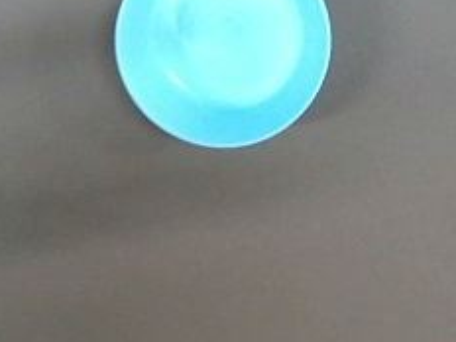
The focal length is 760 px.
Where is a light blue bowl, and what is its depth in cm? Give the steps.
Pixel: (223, 28)
Opposite edges: (116, 40), (329, 40)
Span in the image = 329 - 116 = 213 px
Physical span ≈ 12.3 cm
Distance from the camera = focal length · physical span / span in the image = 760 · 12.3 / 213 = 43.9 cm
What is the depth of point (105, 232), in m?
0.496
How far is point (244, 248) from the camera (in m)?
0.497
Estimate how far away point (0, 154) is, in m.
0.485
